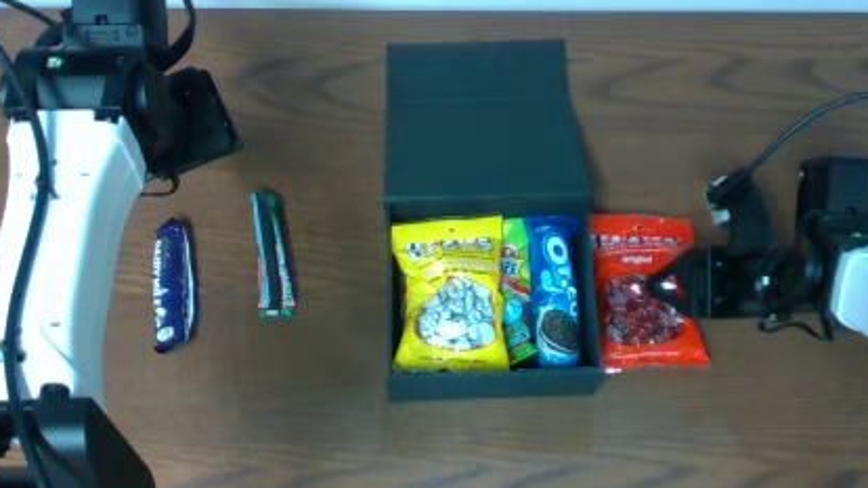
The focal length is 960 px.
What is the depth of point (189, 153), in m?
0.733
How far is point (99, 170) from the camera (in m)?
0.519
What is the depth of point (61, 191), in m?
0.506
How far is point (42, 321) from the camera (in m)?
0.470
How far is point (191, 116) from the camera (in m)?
0.730
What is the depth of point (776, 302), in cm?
82.6
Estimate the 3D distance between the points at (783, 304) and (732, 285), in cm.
4.9
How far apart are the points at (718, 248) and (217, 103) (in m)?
0.439
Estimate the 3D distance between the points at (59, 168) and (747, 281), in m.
0.567
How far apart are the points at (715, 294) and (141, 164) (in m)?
0.499
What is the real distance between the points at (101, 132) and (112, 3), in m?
0.124
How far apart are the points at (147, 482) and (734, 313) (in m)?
0.544
